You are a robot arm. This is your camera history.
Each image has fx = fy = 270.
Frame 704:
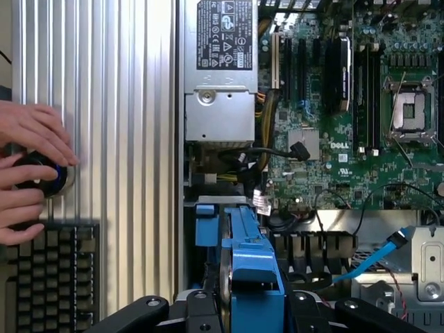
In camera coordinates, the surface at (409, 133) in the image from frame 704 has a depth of 15.5 inches.
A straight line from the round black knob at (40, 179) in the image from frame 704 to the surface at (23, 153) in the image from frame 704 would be 2.0 inches long.
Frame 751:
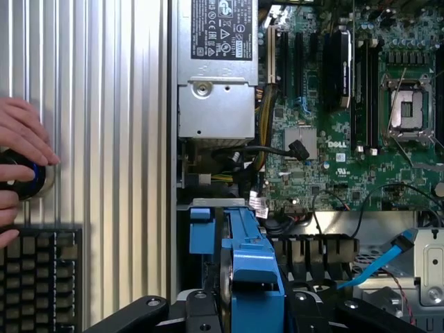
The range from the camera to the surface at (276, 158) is 14.9 inches.
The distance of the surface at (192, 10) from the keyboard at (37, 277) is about 14.3 inches.
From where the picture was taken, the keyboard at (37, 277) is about 13.6 inches away.
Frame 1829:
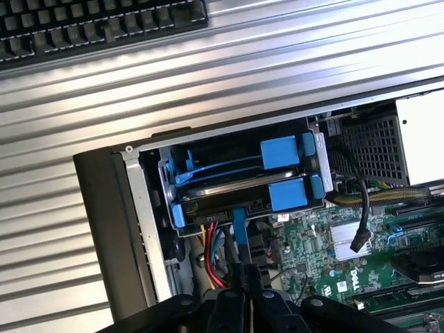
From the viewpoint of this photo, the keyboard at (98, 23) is 12.6 inches away.
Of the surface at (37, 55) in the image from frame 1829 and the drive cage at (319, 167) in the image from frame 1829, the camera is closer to the drive cage at (319, 167) in the image from frame 1829.
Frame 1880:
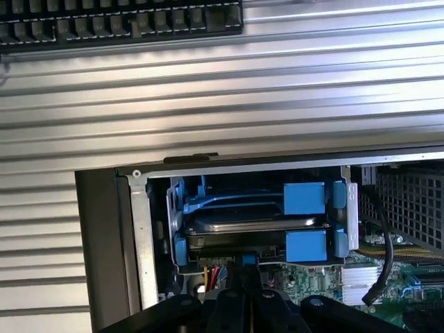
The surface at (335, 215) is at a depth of 7.3 inches.
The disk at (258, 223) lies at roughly 7.4 inches from the camera.
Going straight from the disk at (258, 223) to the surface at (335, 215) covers 2.1 inches.
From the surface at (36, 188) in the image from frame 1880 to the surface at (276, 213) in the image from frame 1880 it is 12.5 inches.
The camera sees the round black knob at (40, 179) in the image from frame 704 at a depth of 13.9 inches.
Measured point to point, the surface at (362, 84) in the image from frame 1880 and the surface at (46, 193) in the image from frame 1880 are 16.4 inches apart.
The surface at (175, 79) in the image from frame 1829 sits 14.0 inches from the camera.
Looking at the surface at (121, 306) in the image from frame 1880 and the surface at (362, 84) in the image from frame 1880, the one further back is the surface at (362, 84) in the image from frame 1880.
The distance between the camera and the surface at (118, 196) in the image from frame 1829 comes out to 7.4 inches.
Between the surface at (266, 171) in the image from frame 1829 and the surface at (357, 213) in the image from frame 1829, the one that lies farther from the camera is the surface at (357, 213) in the image from frame 1829.
